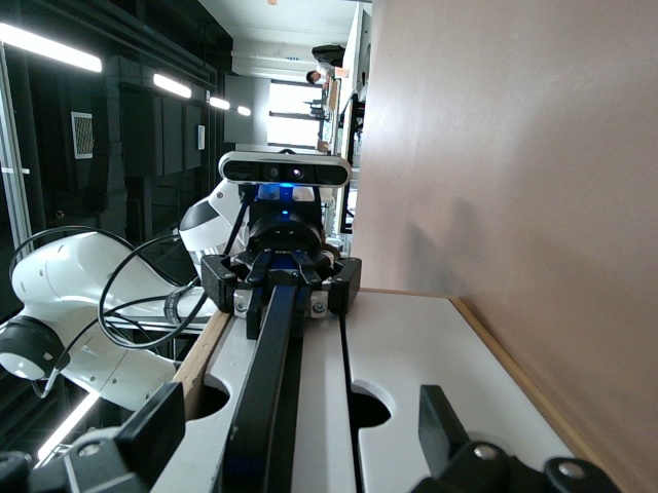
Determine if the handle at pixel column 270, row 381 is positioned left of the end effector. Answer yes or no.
Yes.
